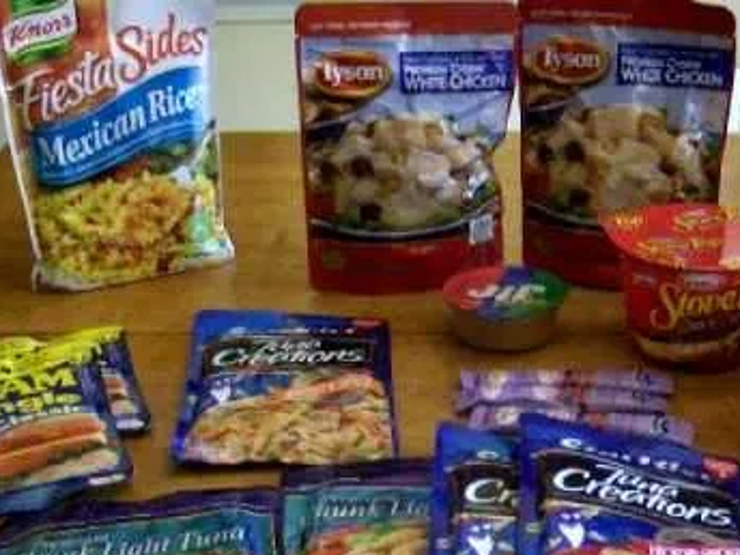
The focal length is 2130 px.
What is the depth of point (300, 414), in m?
1.111
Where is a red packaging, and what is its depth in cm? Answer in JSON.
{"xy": [698, 280], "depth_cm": 114.4}
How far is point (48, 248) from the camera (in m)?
1.270
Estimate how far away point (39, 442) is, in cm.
106.2
